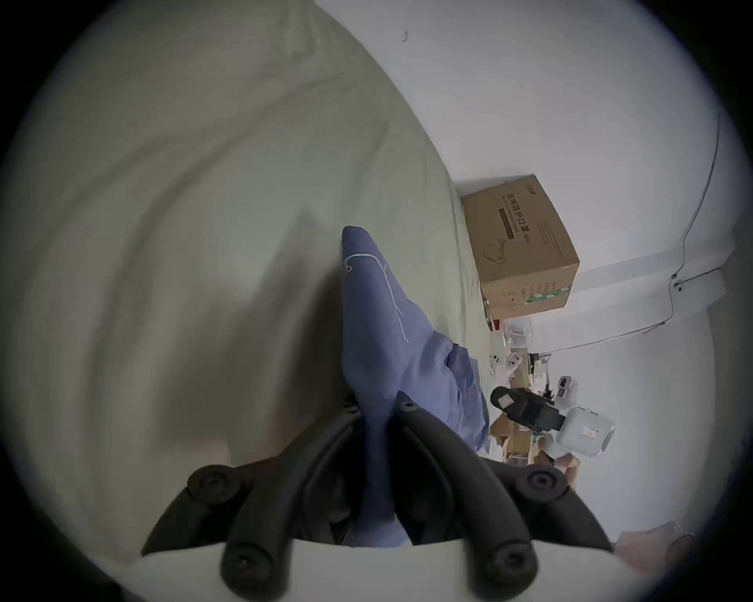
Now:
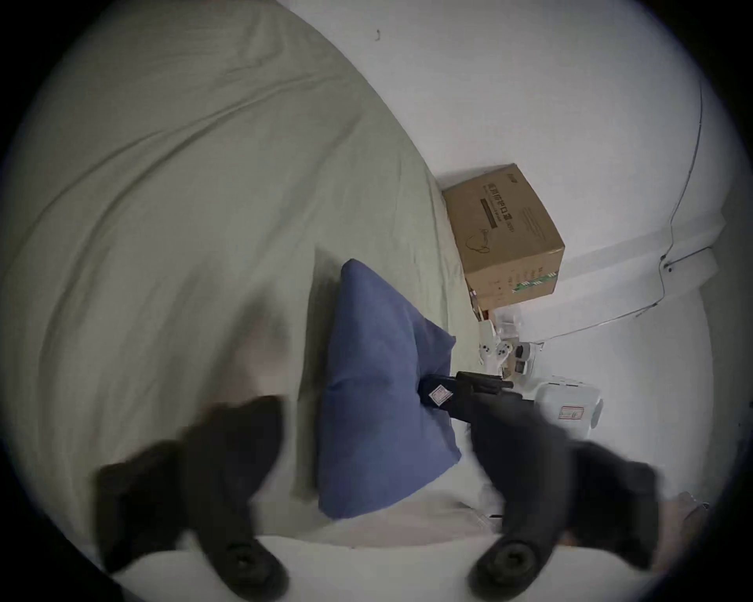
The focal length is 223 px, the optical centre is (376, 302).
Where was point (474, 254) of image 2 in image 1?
[490, 264]
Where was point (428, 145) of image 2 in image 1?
[450, 152]
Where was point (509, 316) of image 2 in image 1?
[519, 326]
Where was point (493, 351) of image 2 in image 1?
[503, 362]
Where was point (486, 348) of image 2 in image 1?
[496, 358]
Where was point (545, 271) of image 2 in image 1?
[558, 285]
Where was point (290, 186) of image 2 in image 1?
[334, 197]
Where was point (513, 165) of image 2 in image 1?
[532, 176]
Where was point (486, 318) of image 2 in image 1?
[497, 327]
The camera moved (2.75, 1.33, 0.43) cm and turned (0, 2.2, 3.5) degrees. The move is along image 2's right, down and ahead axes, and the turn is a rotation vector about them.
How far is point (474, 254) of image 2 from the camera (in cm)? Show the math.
Match in image 1: (490, 264)
Lens distortion: too large to triangulate
Depth by eye ≈ 94.9 cm
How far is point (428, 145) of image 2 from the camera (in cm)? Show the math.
Match in image 1: (450, 152)
Lens distortion: too large to triangulate
Depth by eye ≈ 91.5 cm
